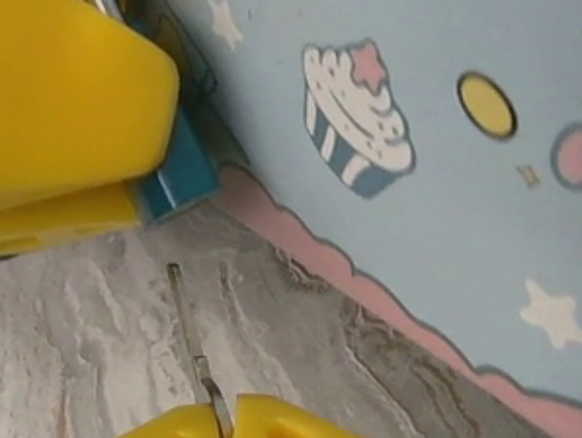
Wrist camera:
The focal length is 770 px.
**Question:** What's the camera depth reading for the spot at x=176, y=184? Round it.
**Answer:** 0.11 meters

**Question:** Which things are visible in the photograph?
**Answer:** The photograph shows a printed mat, a marbled surface, a thin metal object, a teal object and several yellow parts.

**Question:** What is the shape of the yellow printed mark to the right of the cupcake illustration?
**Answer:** The yellow printed mark is oval.

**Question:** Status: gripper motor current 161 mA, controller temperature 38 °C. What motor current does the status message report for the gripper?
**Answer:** 161 mA

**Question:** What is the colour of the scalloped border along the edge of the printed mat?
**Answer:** The scalloped border is pink.

**Question:** What's the depth of the spot at x=186, y=311 in this frame? Round it.
**Answer:** 0.20 meters

